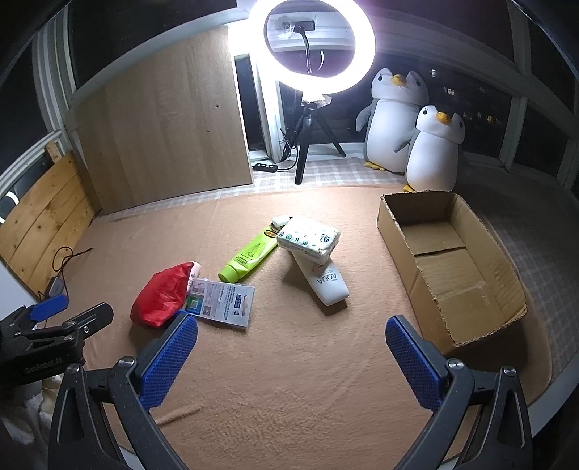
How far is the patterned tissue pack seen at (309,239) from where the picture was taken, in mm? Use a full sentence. Seen from the camera, the patterned tissue pack seen at (309,239) lies at a depth of 293 millimetres.
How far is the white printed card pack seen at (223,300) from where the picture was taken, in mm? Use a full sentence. Seen from the camera, the white printed card pack seen at (223,300) lies at a depth of 294 millimetres.
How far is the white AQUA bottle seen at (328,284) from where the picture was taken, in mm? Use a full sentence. Seen from the camera, the white AQUA bottle seen at (328,284) lies at a depth of 282 millimetres.
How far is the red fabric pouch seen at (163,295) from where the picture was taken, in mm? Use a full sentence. Seen from the camera, the red fabric pouch seen at (163,295) lies at a depth of 257 millimetres.
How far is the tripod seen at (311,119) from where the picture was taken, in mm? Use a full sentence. Seen from the camera, the tripod seen at (311,119) lies at a depth of 442 millimetres.
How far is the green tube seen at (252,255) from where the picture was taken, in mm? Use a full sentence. Seen from the camera, the green tube seen at (252,255) lies at a depth of 347 millimetres.
